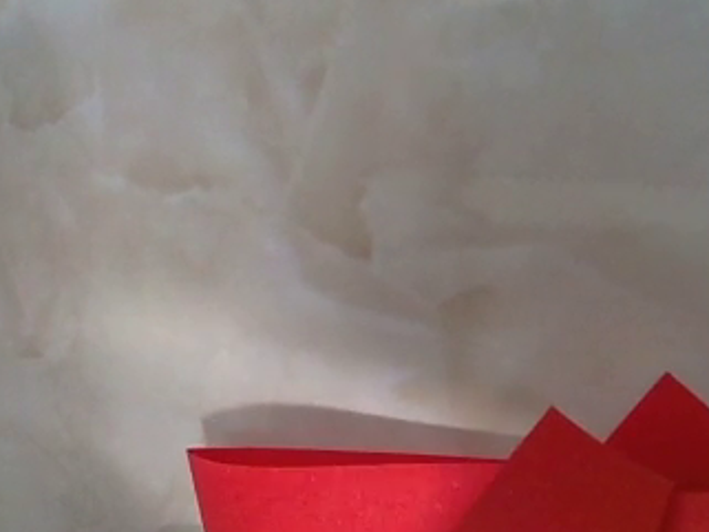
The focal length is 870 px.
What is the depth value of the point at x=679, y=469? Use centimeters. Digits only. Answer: 9
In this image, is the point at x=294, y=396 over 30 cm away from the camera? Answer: No.
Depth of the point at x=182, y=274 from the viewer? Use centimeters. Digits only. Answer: 13
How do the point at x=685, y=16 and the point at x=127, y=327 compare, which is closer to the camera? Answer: point at x=685, y=16
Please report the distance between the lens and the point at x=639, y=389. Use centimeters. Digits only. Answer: 9
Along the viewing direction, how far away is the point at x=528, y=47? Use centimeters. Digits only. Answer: 9
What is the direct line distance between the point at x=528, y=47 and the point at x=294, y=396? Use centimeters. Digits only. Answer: 6
